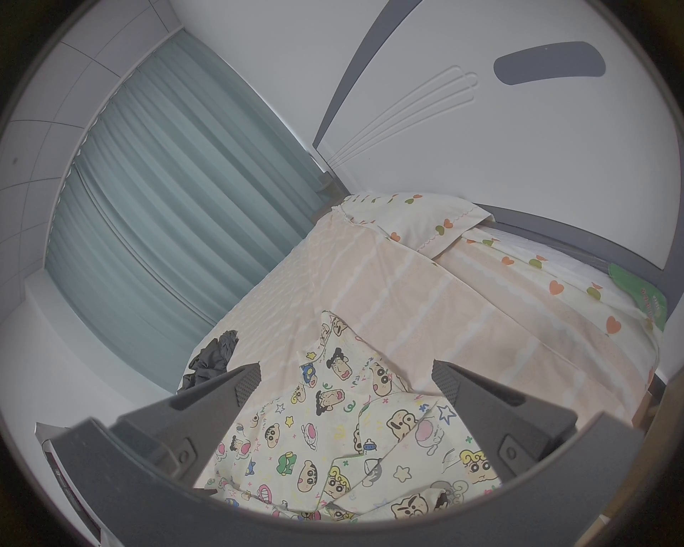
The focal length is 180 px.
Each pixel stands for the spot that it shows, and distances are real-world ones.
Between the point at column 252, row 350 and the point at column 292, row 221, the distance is 1152 millimeters.
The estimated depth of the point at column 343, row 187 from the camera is 1246 millimeters.
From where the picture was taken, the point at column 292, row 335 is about 513 millimeters away.
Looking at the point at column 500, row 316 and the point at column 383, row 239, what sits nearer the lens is the point at column 500, row 316.
